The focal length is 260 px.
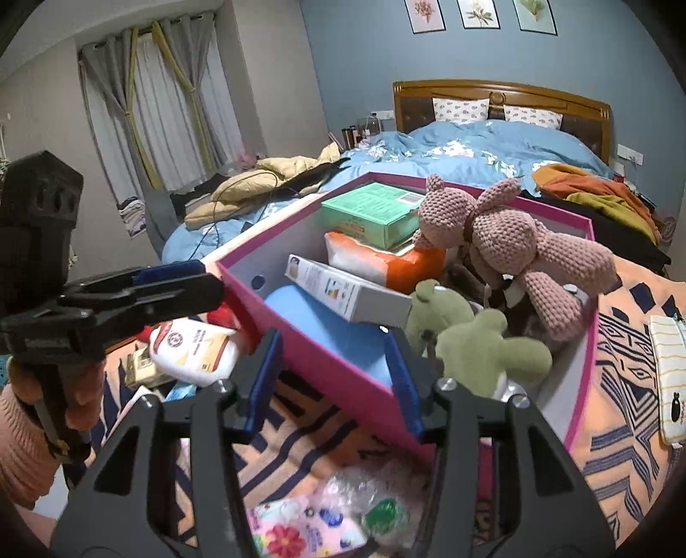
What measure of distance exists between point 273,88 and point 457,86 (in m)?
1.620

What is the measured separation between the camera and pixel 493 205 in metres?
0.181

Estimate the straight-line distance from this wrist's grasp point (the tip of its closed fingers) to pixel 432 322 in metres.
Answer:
0.066

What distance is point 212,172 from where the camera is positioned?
223.5 centimetres

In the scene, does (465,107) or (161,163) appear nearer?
(465,107)

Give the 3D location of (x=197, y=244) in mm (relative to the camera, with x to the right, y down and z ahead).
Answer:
(-489, -89, 867)

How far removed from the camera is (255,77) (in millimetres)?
1846

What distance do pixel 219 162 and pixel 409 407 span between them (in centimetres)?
269.4

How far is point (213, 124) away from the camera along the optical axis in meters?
2.077

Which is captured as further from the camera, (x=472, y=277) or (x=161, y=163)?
(x=161, y=163)

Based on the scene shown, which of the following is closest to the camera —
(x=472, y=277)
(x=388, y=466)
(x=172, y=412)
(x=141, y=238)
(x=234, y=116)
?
(x=172, y=412)

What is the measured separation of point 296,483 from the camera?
0.151 metres

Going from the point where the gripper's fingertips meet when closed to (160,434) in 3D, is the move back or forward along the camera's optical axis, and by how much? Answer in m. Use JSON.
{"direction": "back", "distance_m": 0.072}

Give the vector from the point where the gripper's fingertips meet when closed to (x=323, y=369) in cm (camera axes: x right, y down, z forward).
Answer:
(-0.6, 2.4, 2.1)

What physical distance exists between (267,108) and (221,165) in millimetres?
713

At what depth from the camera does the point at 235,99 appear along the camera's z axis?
2.063 m

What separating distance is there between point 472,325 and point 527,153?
4.387 ft

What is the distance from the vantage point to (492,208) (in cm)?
18.4

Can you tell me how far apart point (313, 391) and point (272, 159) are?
0.983 m

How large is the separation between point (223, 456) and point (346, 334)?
0.143 m

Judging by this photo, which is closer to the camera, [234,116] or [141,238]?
[141,238]

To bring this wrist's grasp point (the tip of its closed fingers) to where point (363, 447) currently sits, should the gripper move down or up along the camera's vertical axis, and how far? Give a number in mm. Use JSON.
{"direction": "down", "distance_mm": 102}

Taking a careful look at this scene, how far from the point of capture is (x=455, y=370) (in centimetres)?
10.9

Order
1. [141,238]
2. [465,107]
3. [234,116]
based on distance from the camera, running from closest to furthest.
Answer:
[465,107]
[141,238]
[234,116]

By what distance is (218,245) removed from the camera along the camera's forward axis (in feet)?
2.718

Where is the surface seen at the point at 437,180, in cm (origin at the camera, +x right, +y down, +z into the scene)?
(9.2, -7.8, 21.1)

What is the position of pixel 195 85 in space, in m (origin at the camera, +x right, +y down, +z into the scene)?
(-1.273, -1.703, 1.769)
